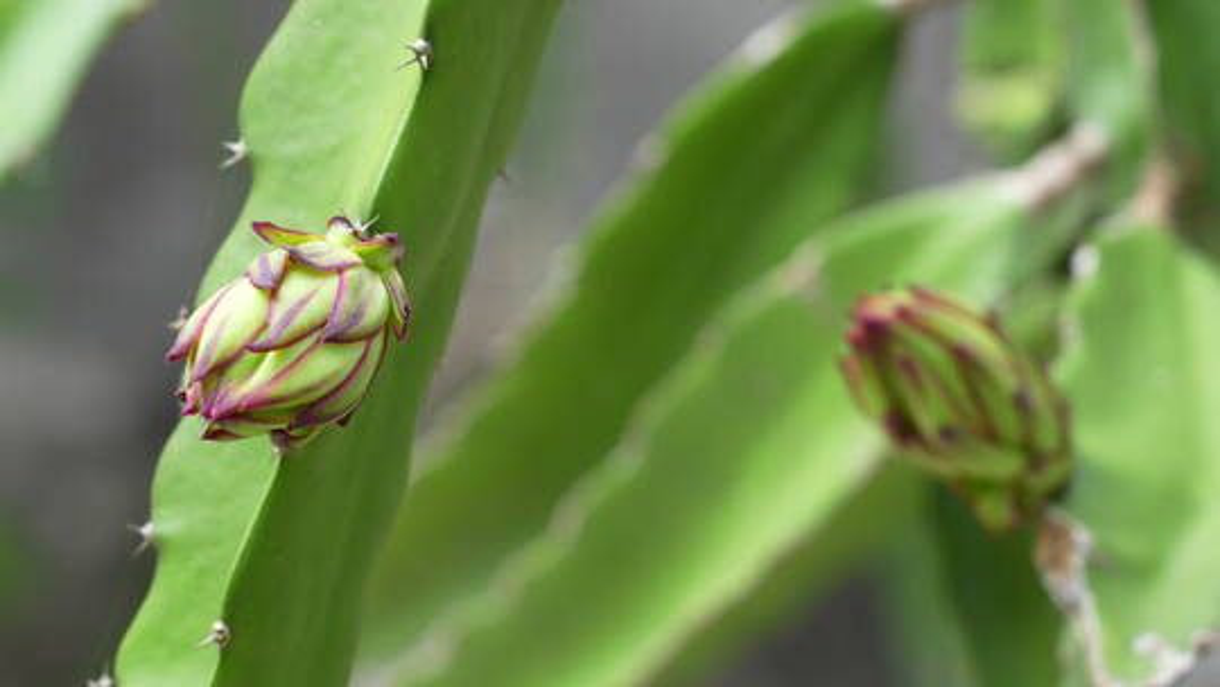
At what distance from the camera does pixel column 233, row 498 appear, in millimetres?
304 millimetres

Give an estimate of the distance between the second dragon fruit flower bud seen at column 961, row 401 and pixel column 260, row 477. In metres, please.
0.125 metres

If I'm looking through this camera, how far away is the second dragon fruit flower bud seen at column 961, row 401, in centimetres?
37.5 centimetres

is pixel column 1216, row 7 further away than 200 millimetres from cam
yes

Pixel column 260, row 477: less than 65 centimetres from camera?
yes

